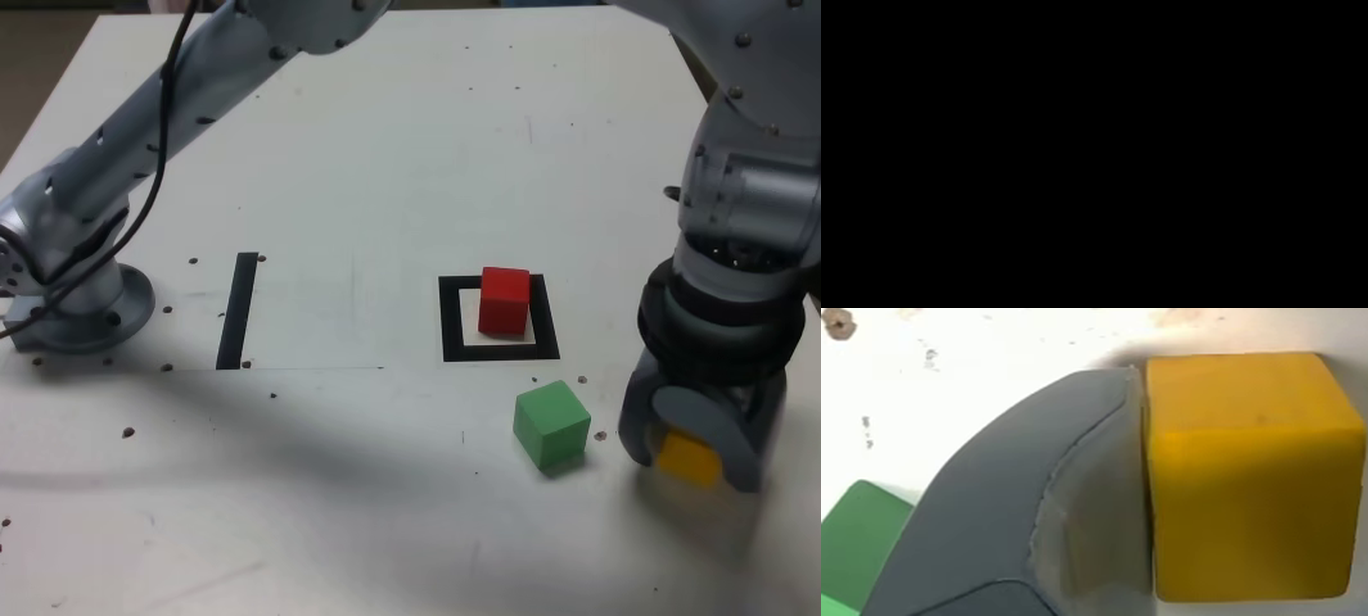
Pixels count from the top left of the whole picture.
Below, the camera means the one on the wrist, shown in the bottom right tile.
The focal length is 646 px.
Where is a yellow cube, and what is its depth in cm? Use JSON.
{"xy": [1253, 474], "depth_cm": 11.5}
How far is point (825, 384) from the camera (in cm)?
15.6
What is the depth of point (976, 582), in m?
0.076
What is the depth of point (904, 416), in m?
0.159
